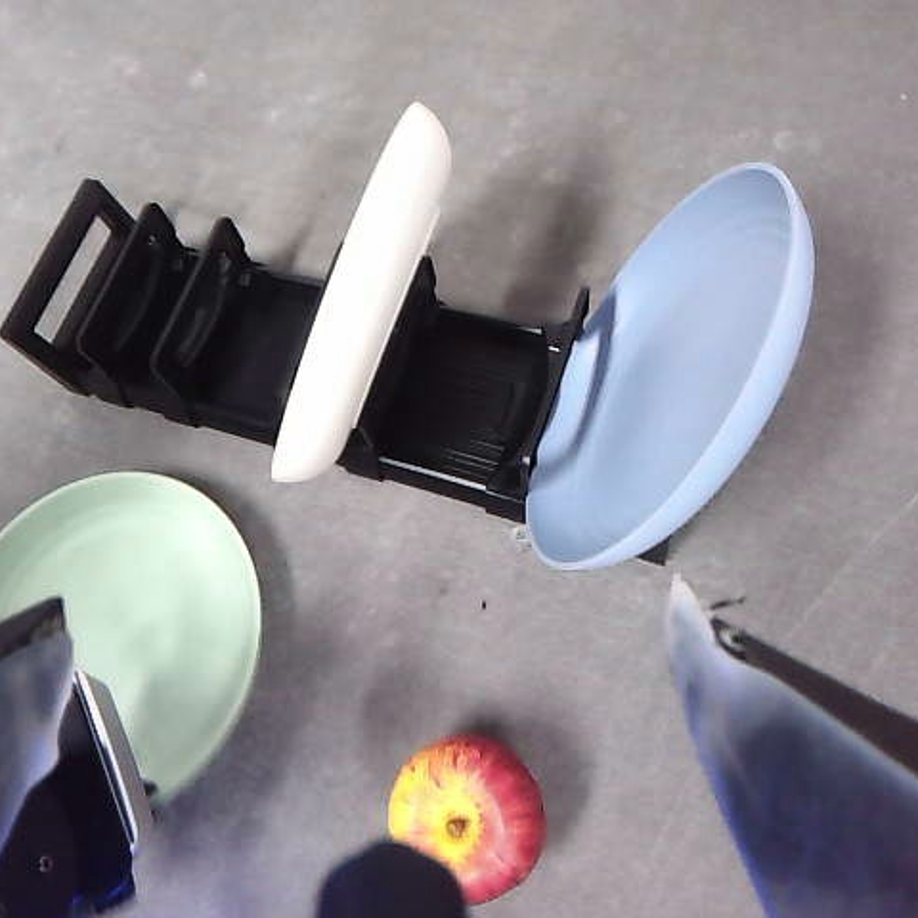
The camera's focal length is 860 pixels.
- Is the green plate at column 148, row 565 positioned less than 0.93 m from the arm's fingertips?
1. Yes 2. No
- 1. Yes
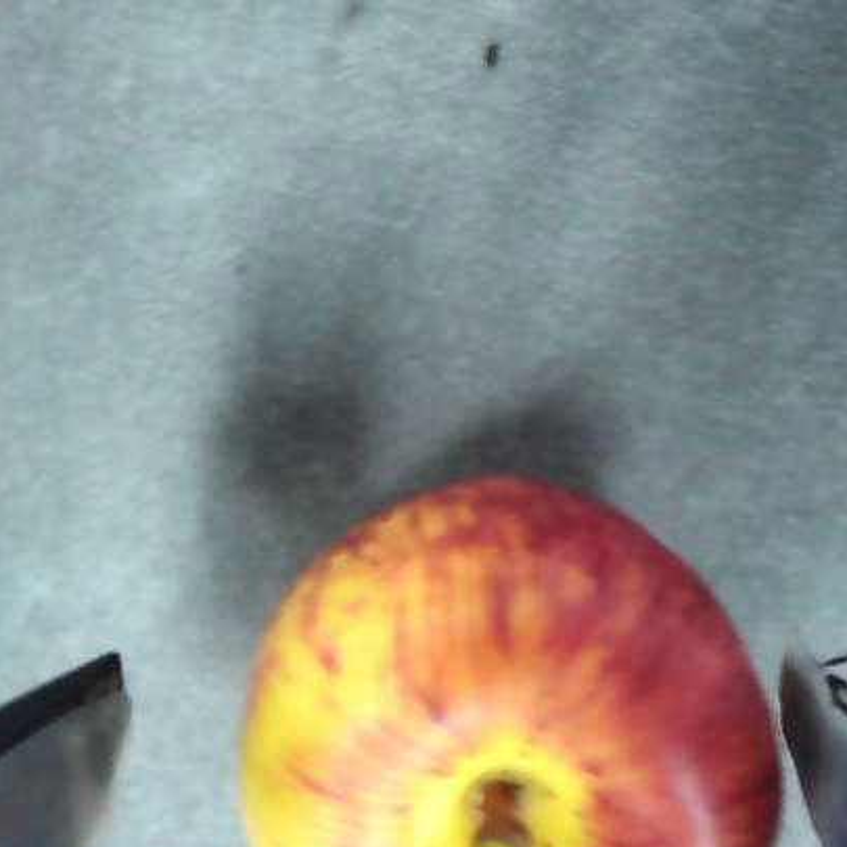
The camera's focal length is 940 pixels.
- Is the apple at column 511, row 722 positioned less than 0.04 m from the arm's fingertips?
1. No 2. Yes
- 2. Yes
